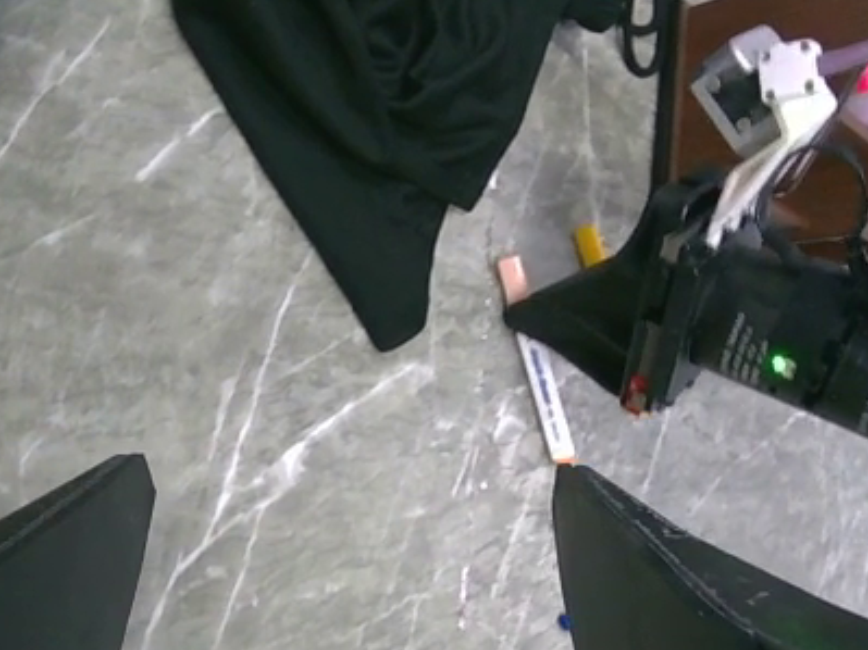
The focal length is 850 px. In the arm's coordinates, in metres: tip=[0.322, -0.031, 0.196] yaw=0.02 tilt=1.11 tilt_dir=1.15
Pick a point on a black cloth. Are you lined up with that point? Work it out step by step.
Black cloth: pixel (370, 1)
Where the gripper would land, going straight down: (11, 448)
Gap right in the image ≈ 0.120 m
Gap up in the image ≈ 0.183 m
Image right, in the arm's axes = (cos(yaw), sin(yaw)) = (cos(0.02), sin(0.02)) = (1.000, 0.020)
Image up, in the arm's axes = (-sin(yaw), cos(yaw)) = (-0.020, 1.000)
Move = gap right · image right + gap up · image up = 0.120 · (1.000, 0.020) + 0.183 · (-0.020, 1.000) = (0.116, 0.185) m
Target = tip + move = (0.322, -0.031) + (0.116, 0.185) = (0.438, 0.154) m
Distance to move = √(0.116² + 0.185²) = 0.218 m
Lined up (within 0.02 m)? 0.218 ≥ 0.02, so no
